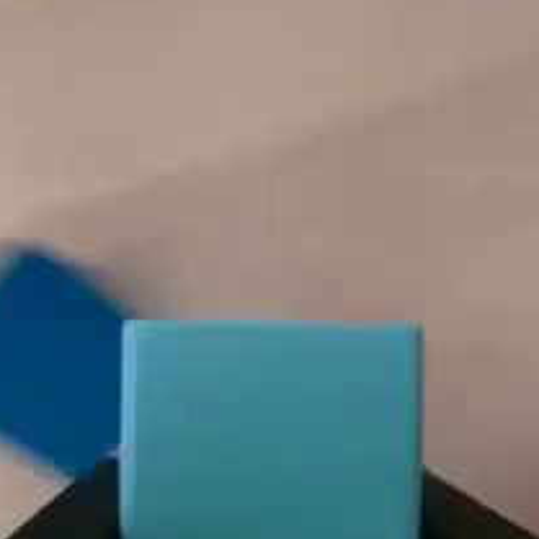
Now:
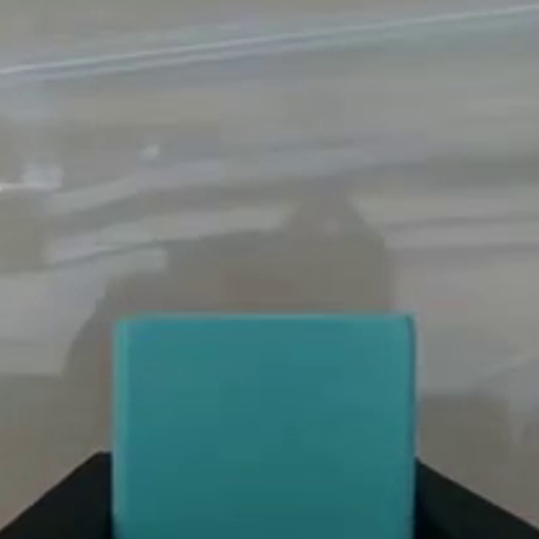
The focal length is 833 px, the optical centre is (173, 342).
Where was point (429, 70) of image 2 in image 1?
out of view
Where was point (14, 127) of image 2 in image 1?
out of view
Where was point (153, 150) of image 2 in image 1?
out of view
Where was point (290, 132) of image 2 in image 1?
out of view
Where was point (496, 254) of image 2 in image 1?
out of view
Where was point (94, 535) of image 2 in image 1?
on the gripper
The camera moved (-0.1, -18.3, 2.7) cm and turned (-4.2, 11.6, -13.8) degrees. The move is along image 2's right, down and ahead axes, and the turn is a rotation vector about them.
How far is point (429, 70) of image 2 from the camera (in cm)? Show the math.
In image 1: out of view, so can't triangulate
Depth by eye: about 11.2 cm
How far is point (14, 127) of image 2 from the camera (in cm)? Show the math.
In image 1: out of view, so can't triangulate
Depth by eye: about 11.6 cm
